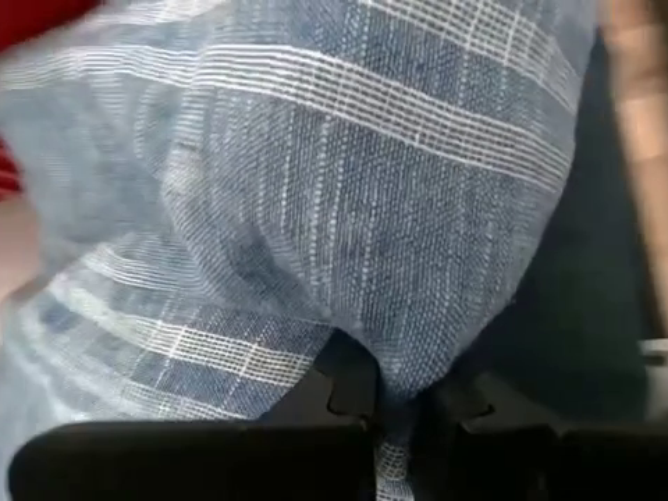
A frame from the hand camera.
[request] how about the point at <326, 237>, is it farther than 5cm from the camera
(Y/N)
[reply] Y.
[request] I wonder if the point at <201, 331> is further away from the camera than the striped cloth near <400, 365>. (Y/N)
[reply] Y.
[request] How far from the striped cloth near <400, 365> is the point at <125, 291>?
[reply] The distance is about 8.8cm.
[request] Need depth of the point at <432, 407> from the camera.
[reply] About 6.8cm.
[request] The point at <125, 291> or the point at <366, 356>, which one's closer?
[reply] It's the point at <366, 356>.
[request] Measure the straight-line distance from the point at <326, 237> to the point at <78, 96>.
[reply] Close to 10.3cm.
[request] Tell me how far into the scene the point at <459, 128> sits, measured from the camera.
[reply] Somewhere near 8.1cm.
